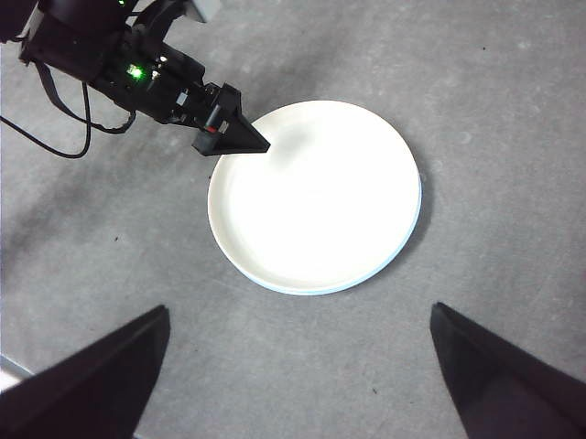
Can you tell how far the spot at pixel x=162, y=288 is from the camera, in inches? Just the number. 16.2
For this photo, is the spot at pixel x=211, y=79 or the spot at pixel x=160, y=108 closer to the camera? spot at pixel x=160, y=108
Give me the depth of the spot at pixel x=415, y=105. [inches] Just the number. 17.6
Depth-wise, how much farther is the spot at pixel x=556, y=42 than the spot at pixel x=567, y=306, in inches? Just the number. 4.7
